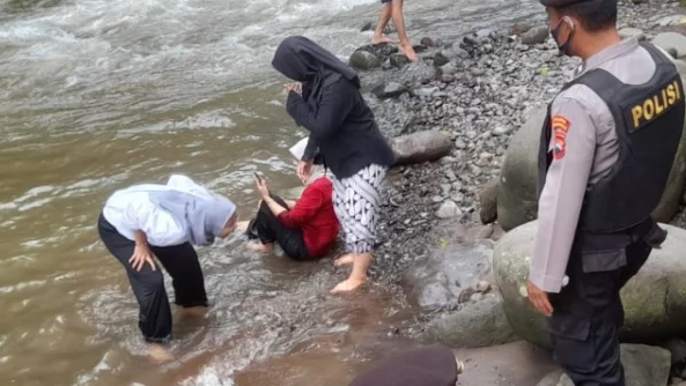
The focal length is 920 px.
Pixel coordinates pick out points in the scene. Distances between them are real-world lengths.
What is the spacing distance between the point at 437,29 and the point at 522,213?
572cm

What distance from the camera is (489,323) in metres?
5.73

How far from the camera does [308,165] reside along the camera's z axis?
710 cm

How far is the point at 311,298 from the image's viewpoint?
22.3ft

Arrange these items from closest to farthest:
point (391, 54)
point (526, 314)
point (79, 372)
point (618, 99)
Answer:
point (618, 99)
point (526, 314)
point (79, 372)
point (391, 54)

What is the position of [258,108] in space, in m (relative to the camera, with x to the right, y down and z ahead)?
(-0.91, -0.92, 10.29)

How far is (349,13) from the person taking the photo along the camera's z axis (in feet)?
42.7

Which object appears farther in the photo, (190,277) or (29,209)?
(29,209)

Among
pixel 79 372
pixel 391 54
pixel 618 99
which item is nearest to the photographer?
pixel 618 99

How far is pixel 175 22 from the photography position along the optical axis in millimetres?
13691

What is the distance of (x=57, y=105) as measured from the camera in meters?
11.1

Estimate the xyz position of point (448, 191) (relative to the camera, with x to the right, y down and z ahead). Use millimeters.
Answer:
(883, -13, 7631)

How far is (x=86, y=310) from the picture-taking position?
23.0ft

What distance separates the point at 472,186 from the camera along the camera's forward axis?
7.55m

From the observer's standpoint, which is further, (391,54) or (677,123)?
(391,54)

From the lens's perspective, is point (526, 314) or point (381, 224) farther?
point (381, 224)

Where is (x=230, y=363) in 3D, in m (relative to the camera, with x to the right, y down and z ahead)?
(-0.76, 1.16, 6.23)

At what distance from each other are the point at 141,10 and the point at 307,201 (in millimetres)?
8105

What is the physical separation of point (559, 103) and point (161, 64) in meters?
9.23

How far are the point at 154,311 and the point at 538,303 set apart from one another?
3307mm

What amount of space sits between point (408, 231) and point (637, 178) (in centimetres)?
383

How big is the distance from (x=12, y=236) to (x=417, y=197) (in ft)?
11.5

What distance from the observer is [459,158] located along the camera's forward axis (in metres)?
8.02
